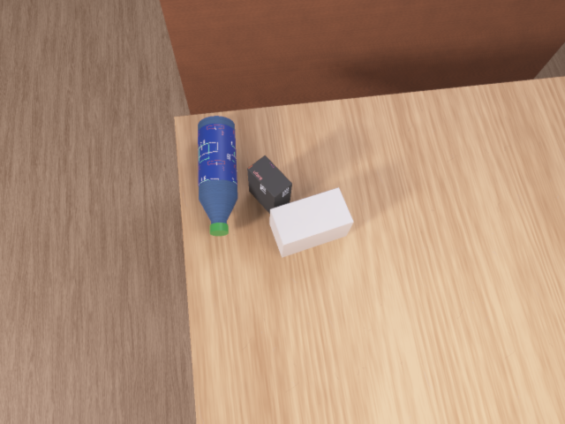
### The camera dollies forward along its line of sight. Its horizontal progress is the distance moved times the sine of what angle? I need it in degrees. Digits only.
21

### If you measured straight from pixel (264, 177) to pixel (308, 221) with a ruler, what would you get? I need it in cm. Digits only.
10

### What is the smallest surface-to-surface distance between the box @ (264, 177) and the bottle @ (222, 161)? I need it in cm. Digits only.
2

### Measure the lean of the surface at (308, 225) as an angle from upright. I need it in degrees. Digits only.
90

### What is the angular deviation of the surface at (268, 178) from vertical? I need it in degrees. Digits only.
90

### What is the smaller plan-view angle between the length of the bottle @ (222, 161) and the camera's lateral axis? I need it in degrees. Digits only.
86

